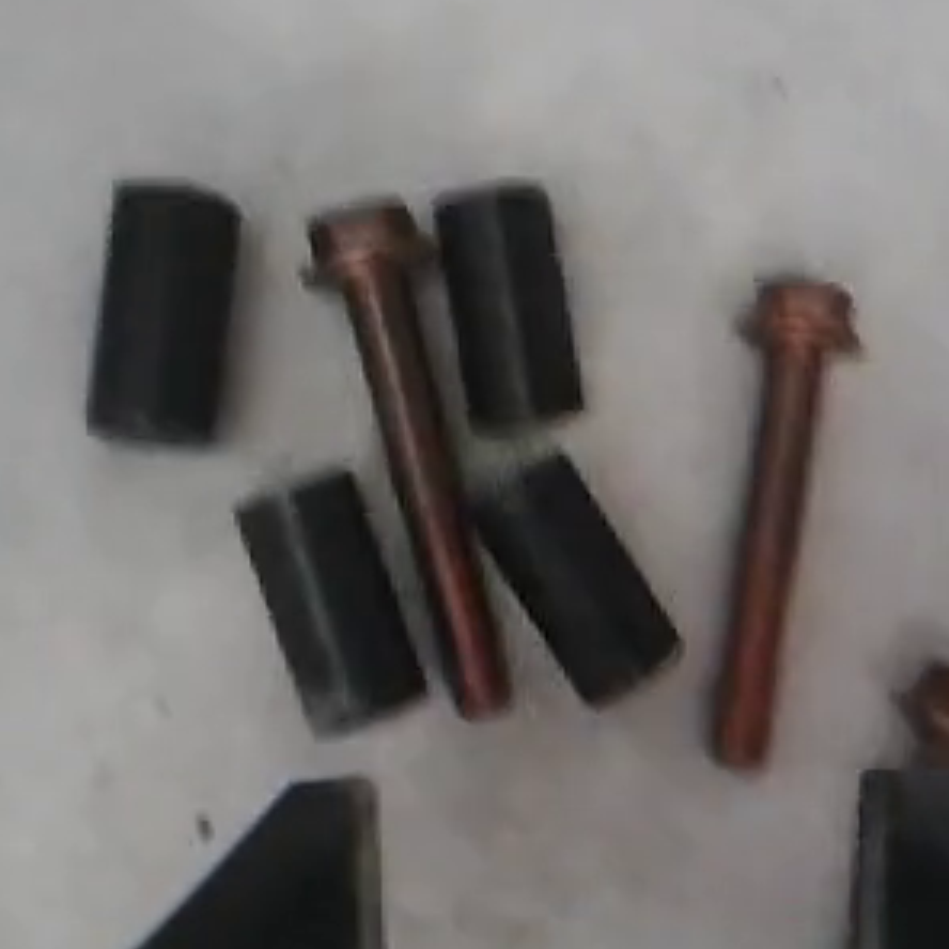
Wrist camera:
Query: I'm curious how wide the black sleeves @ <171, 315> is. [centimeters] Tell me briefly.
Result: Maybe 1.7 cm.
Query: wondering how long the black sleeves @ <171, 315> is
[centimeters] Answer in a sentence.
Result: My estimate is 3.6 cm.
